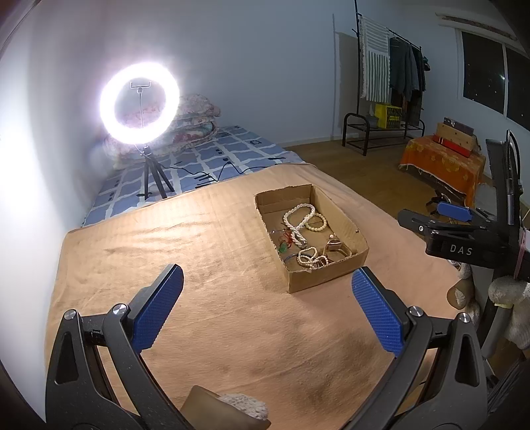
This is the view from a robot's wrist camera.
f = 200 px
> I'm wondering whether the cardboard box at (271, 203) is less wide than 10 cm.
Nope
> How much distance separates the camera from the tripod at (151, 164)? [centimetres]
59.6
> What depth does the camera see the cardboard box at (271, 203) at? [centimetres]
53.4
